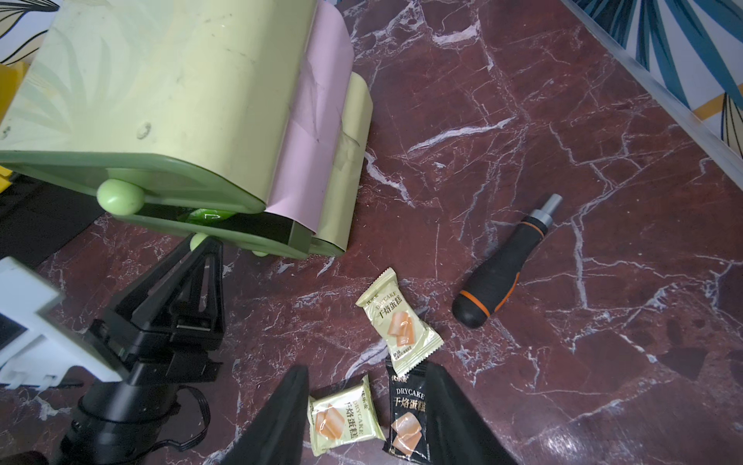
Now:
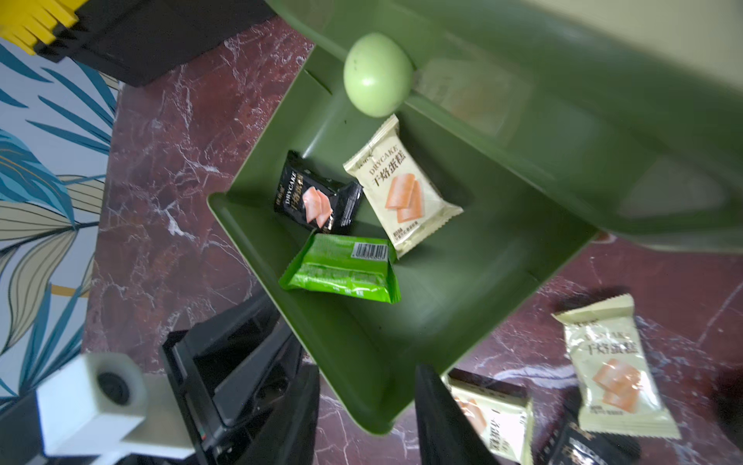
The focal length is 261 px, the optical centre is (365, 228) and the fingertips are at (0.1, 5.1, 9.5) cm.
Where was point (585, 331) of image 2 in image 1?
[374, 304]
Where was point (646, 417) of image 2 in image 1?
[423, 341]
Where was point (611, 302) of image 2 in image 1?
[382, 277]
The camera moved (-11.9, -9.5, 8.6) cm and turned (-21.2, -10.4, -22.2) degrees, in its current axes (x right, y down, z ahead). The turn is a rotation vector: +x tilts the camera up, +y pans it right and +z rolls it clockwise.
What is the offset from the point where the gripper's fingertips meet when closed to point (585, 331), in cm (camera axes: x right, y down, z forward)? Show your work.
In image 1: (374, 304)
Lens distortion: small
Without the rotation = (374, 304) rotated by (21.2, 10.4, 22.2) degrees = (410, 215)
Parallax in x = 410 - 585 = -175 px
Pixels from centre = 410 - 365 = 45 px
Depth = (focal length · move right - pixels from centre · move ahead) / parallax = (261 · (-11.9) - 45 · 8.6) / (-175) = (-3105.9 - 387) / (-175) = -3492.9 / (-175) = 20.0 cm
Right of the camera ≈ 16.9 cm
Down from the camera ≈ 7.4 cm
Offset = (right, down, depth) - fingertips = (16.9, 7.4, 20.0) - (0.1, 5.1, 9.5) = (16.8, 2.3, 10.5) cm
Would closing now pinch that exact spot? no
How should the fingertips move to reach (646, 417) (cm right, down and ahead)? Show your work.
In image 1: (423, 341)
Lens distortion: small
Without the rotation = (423, 341) rotated by (21.2, 10.4, 22.2) degrees = (439, 264)
Parallax in x = 439 - 646 = -207 px
Pixels from centre = 439 - 365 = 74 px
Depth = (focal length · move right - pixels from centre · move ahead) / parallax = (261 · (-11.9) - 74 · 8.6) / (-207) = (-3105.9 - 636.4) / (-207) = -3742.3 / (-207) = 18.1 cm
Right of the camera ≈ 19.5 cm
Down from the camera ≈ 12.2 cm
Offset = (right, down, depth) - fingertips = (19.5, 12.2, 18.1) - (0.1, 5.1, 9.5) = (19.4, 7.1, 8.6) cm
Would closing now pinch that exact spot? no
